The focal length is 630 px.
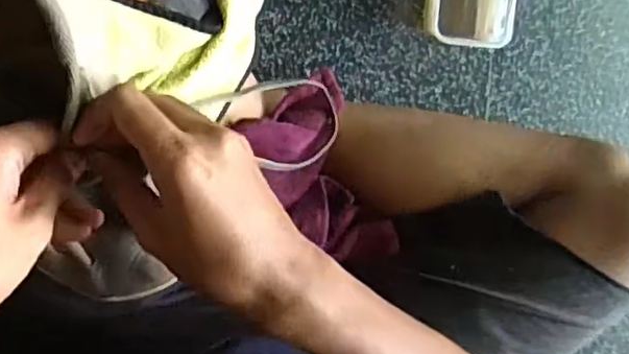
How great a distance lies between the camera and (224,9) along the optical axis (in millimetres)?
429

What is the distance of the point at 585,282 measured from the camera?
513 mm

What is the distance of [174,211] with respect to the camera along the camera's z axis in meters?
0.32

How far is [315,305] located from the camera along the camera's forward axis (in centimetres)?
33.2

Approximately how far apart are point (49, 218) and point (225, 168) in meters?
0.10

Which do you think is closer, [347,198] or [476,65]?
[347,198]

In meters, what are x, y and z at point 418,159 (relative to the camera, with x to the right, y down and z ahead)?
(0.086, -0.016, 0.537)

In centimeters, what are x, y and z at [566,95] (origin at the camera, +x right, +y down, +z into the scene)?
(33.9, -11.2, 88.1)

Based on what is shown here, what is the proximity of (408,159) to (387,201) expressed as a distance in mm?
40

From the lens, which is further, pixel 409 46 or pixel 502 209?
pixel 409 46

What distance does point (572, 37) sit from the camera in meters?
0.87

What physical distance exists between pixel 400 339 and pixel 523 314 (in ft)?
0.64

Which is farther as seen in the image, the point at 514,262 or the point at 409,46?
the point at 409,46

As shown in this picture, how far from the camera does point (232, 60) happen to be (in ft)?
1.49

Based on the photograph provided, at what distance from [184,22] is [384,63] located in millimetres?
300

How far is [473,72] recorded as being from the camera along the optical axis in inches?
26.83

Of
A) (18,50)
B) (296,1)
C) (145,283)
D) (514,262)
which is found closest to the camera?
(18,50)

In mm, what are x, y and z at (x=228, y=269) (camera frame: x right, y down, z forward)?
(-43, 46, 321)

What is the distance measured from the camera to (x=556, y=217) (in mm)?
543

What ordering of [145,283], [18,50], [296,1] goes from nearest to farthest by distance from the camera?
[18,50] → [145,283] → [296,1]

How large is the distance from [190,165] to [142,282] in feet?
0.47

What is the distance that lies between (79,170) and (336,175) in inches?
9.50

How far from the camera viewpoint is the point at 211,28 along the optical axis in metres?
0.42
